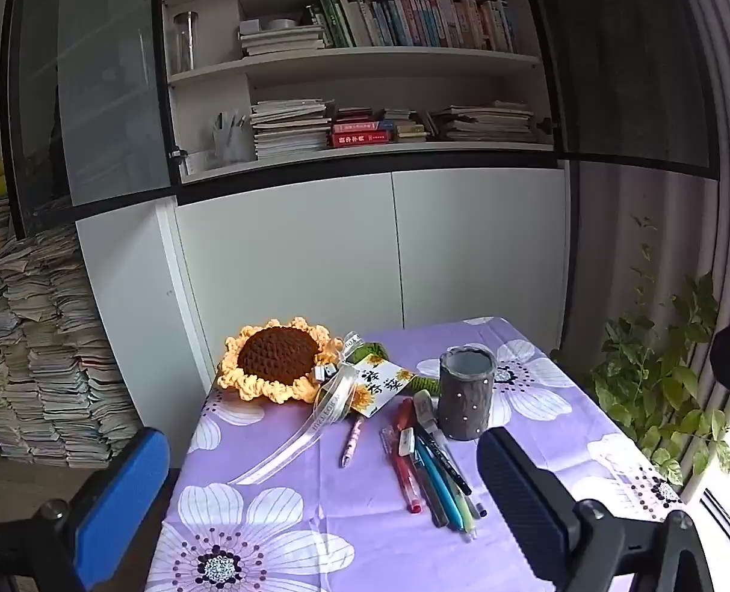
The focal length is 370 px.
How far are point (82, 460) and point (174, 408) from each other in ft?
1.99

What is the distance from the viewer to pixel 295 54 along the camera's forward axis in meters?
0.73

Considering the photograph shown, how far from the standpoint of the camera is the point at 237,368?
548 millimetres

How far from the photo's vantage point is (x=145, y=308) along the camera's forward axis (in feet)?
2.50

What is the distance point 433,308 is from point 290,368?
0.52m

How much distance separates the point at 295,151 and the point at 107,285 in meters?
0.56

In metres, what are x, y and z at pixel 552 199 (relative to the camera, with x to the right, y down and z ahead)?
(0.527, -0.274, 0.915)

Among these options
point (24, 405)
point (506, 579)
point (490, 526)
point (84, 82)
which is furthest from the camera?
point (24, 405)

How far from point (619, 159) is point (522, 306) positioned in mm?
505

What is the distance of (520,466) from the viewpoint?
0.275ft

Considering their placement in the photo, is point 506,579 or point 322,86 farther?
point 322,86

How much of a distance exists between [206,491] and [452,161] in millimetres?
851

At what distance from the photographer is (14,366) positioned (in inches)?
32.17

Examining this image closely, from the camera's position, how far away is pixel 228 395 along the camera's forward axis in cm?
55.3

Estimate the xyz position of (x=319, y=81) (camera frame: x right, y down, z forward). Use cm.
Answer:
(-12.4, -66.8, 100.1)

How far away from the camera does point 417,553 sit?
27.9 cm

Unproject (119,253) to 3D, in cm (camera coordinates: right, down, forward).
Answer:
(-55.7, -10.8, 70.9)

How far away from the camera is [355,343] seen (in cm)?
59.3

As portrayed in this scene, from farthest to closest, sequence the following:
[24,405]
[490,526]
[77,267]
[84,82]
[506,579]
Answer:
1. [24,405]
2. [77,267]
3. [84,82]
4. [490,526]
5. [506,579]

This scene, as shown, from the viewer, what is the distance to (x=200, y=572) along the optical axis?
0.25m

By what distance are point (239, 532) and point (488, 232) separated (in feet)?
2.82

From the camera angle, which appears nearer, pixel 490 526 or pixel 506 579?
pixel 506 579
